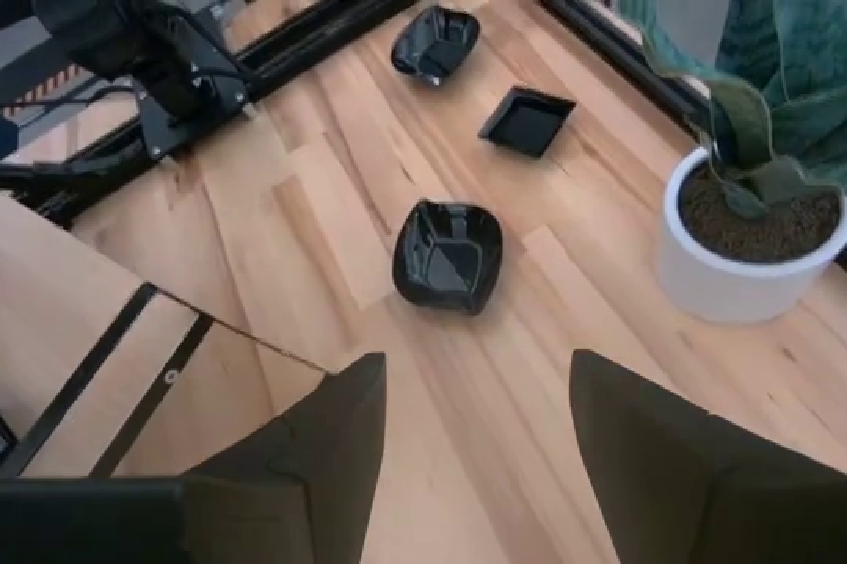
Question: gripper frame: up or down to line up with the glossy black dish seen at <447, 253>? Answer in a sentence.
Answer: The gripper should go down.

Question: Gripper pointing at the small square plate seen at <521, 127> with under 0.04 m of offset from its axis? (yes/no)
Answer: no

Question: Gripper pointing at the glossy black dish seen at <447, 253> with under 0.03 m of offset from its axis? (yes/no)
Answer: no

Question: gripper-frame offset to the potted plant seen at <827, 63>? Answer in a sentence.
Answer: Shift 0.158 m to the right, 0.069 m up and 0.141 m forward.

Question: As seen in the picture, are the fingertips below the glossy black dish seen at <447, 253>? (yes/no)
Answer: Yes.

